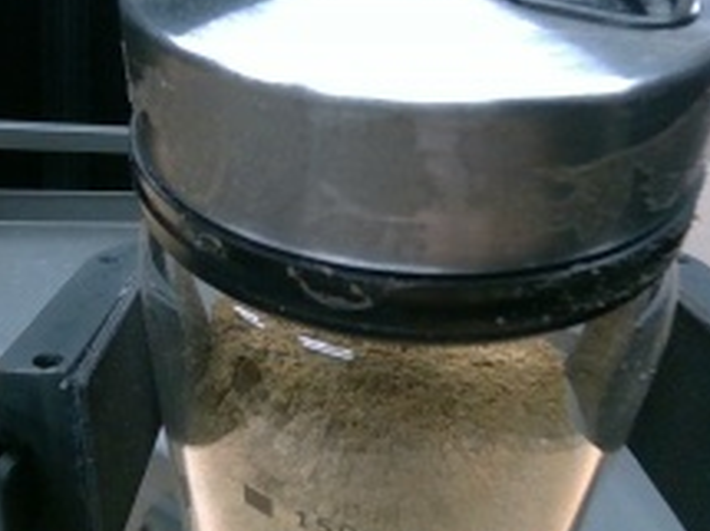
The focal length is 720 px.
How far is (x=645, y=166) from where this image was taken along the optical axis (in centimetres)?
5.8

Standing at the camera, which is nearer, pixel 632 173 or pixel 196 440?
pixel 632 173

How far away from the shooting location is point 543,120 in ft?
0.171

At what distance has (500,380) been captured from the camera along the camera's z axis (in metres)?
0.065

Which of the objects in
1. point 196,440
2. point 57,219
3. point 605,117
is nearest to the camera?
point 605,117

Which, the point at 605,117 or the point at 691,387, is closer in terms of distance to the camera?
the point at 605,117

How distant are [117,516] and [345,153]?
0.051 meters

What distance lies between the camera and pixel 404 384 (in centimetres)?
6.4

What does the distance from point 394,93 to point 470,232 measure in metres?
0.012

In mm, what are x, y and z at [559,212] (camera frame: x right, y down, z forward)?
(16, -4, 57)

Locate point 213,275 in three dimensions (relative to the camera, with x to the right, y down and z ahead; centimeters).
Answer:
(-1.3, 0.1, 6.4)

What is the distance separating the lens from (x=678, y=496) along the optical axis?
8.8 centimetres

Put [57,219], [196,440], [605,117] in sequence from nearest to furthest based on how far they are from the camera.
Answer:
[605,117]
[196,440]
[57,219]

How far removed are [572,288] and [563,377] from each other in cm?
1.1

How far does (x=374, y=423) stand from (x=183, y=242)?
0.024 meters

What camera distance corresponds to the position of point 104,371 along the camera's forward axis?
75 millimetres

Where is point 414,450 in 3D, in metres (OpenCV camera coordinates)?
(0.005, 0.017, 0.068)

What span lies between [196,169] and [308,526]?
0.128 ft

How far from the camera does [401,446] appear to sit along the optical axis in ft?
0.222

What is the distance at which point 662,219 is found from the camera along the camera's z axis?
6.3 centimetres

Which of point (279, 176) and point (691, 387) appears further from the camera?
point (691, 387)

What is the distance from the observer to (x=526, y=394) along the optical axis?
0.218 feet
